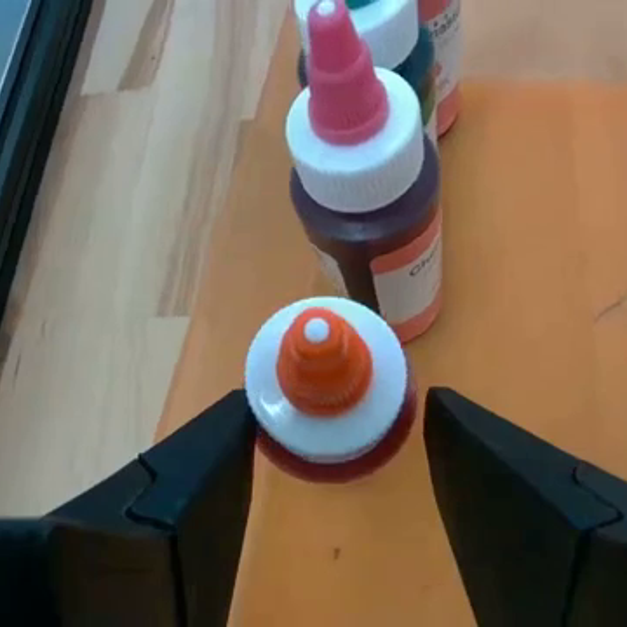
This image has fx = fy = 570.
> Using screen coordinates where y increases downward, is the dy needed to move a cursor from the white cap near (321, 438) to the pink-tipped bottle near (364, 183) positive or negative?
Negative
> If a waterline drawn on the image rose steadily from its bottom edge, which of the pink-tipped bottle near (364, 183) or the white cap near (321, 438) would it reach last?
The pink-tipped bottle
